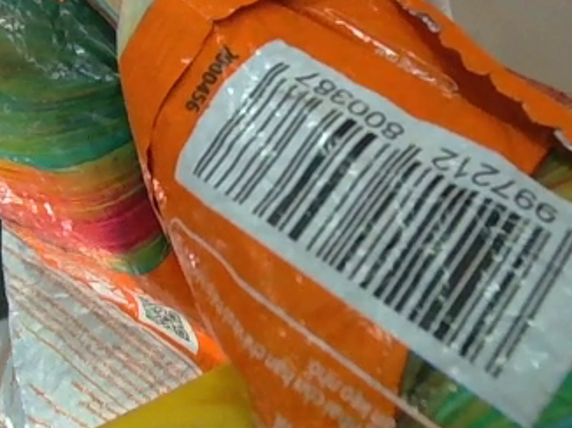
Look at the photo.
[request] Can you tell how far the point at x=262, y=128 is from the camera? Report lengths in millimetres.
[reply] 62 millimetres
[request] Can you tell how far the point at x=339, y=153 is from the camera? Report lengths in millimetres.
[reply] 61 millimetres
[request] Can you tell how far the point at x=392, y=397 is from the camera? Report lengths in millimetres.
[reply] 55 millimetres
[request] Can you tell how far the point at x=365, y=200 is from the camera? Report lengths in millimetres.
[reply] 59 millimetres
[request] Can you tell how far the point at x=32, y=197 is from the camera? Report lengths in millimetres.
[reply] 88 millimetres
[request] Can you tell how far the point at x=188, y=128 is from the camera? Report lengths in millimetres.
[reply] 64 millimetres
